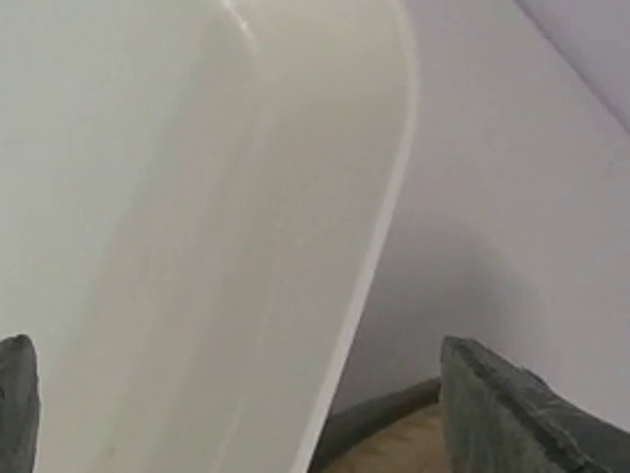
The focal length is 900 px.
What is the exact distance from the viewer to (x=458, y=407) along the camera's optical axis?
14.0 cm

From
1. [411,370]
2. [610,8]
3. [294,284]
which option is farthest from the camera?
[610,8]

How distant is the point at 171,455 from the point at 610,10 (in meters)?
0.441

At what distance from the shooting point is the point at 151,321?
0.436m

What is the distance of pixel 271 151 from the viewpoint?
48.0 centimetres

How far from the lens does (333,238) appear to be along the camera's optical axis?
0.443 meters

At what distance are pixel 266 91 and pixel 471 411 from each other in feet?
1.206

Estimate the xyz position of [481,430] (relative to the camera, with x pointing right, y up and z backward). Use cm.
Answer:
(2.3, -2.7, -12.6)

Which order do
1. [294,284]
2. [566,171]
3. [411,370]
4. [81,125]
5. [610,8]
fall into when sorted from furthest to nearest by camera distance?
[566,171] > [610,8] > [411,370] > [294,284] > [81,125]

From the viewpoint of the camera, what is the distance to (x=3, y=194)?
38.3 cm

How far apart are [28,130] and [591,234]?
49.2cm

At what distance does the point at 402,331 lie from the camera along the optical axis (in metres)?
0.575

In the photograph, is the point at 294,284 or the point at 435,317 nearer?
the point at 294,284

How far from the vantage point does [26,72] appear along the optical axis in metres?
0.391

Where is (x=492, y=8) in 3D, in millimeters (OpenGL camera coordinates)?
(123, 160, -639)

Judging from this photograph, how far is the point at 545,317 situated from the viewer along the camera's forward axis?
68.9 centimetres

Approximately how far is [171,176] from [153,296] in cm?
6.0

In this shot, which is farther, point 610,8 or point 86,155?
point 610,8

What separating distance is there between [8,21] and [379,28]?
177mm

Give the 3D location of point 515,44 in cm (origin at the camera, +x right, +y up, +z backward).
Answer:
(14.3, 13.7, -65.8)

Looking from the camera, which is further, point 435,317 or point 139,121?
point 435,317

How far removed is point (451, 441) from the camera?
145mm

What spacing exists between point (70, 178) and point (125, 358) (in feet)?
0.296
